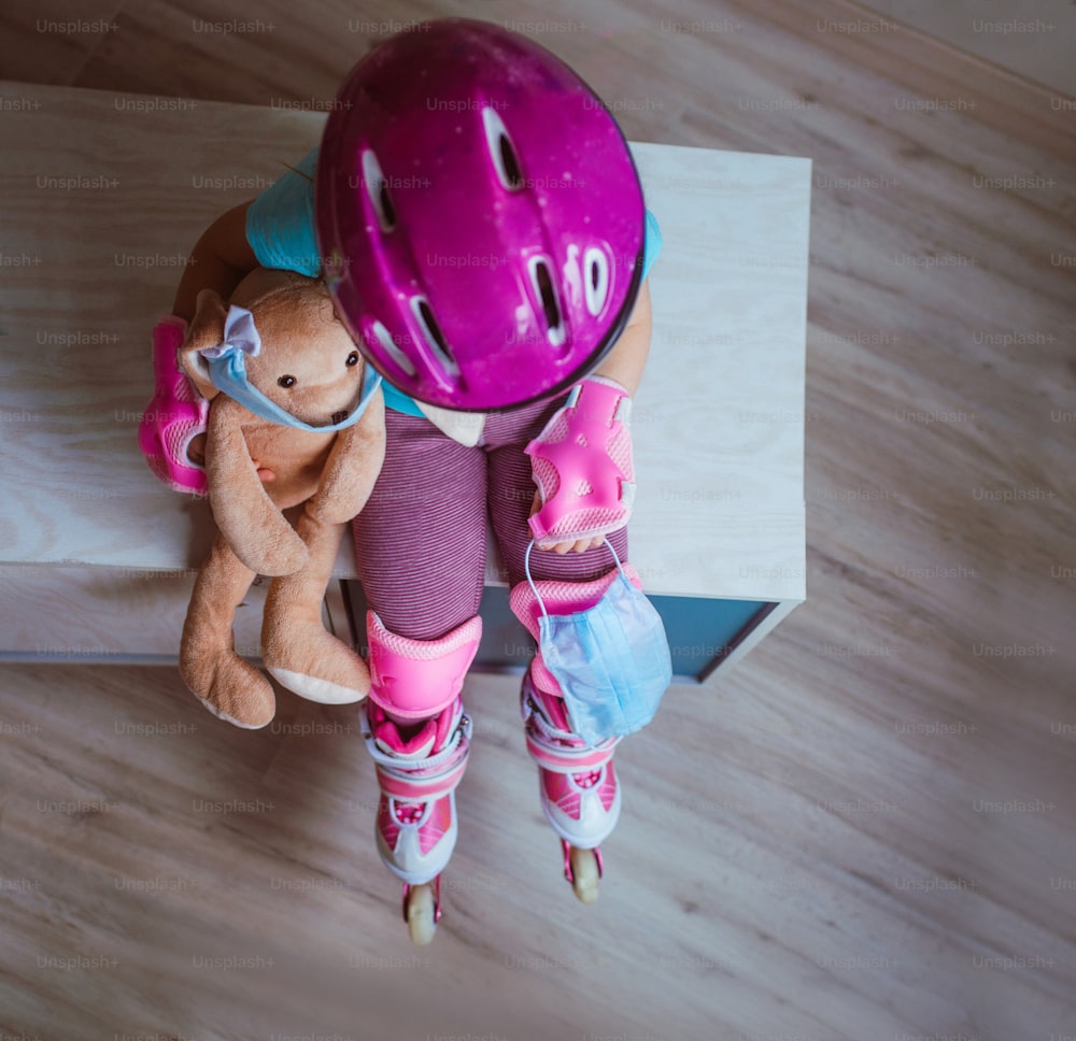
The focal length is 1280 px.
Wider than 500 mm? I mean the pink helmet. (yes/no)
No.
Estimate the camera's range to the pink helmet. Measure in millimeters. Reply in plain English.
The camera is separated from the pink helmet by 785 mm.
